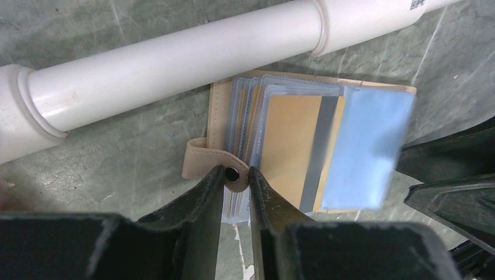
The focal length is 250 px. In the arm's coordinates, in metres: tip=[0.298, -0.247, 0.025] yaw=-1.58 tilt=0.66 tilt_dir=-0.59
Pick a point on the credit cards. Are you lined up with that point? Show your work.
Credit cards: at (236, 205)
Going straight down, the gripper lands at: (236, 171)
Gap right in the picture: about 0.000 m
Gap up in the picture: about -0.024 m
Picture right, in the arm's axes = (cos(yaw), sin(yaw)) = (cos(-1.58), sin(-1.58)) = (-0.009, -1.000)
Picture up, in the arm's axes = (-sin(yaw), cos(yaw)) = (1.000, -0.009)
Move = gap right * picture right + gap up * picture up = 0.000 * (-0.009, -1.000) + (-0.024) * (1.000, -0.009) = (-0.024, 0.000) m
Goal = tip + move = (0.298, -0.247) + (-0.024, 0.000) = (0.274, -0.247) m
Distance to move = sqrt((-0.024)^2 + 0.000^2) = 0.024 m
Lined up (within 0.02 m)? 0.024 >= 0.02, so no
